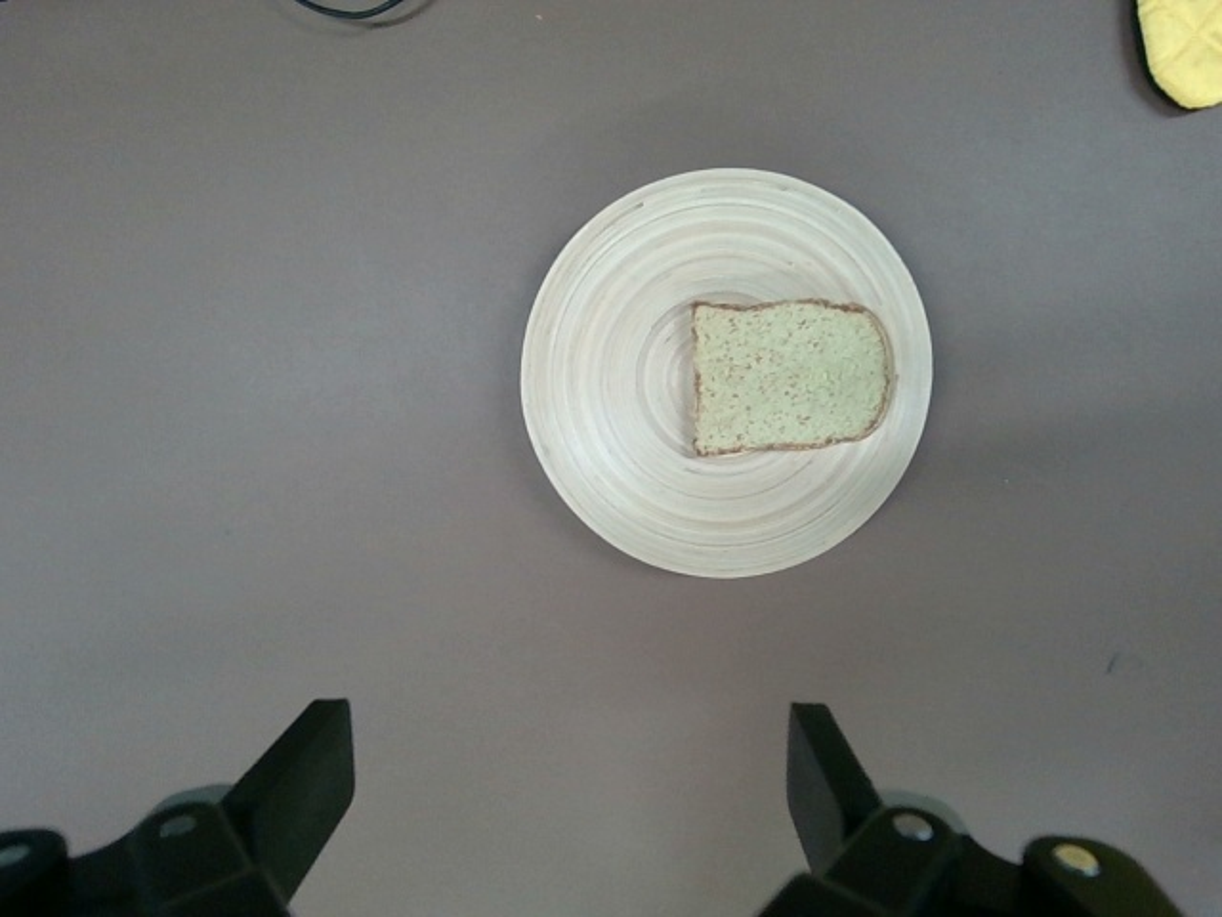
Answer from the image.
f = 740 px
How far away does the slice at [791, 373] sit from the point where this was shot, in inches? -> About 21.6 in from the camera.
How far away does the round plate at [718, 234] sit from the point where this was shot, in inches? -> About 21.5 in from the camera.
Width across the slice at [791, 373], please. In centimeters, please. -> My estimate is 14.2 cm.
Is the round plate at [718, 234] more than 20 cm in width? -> Yes
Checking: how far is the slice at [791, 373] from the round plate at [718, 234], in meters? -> It comes to 0.116 m.
